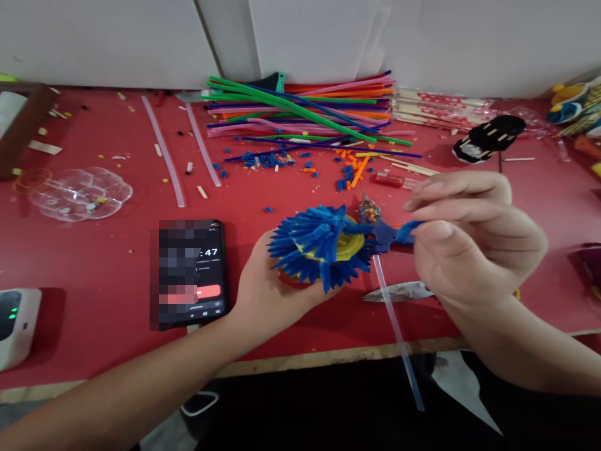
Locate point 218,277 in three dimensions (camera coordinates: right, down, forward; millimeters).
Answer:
(-98, 83, 242)

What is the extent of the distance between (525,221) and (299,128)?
0.355 metres

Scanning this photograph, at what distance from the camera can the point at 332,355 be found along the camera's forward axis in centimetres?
21.9

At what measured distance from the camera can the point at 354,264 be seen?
0.152m

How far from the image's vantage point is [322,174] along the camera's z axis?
0.317 meters

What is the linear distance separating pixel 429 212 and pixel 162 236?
27.4 centimetres

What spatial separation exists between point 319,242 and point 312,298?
0.081 m

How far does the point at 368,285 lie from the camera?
0.248 metres

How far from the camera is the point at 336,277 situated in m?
0.149

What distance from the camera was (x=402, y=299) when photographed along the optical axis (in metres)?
0.238

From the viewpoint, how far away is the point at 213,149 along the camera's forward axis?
0.329 meters

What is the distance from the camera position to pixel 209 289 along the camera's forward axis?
0.233 metres

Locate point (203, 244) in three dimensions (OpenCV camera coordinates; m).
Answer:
(-0.119, 0.033, 0.252)

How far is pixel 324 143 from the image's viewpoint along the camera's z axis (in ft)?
1.127

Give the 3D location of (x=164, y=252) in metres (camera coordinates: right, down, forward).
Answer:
(-0.162, 0.043, 0.245)
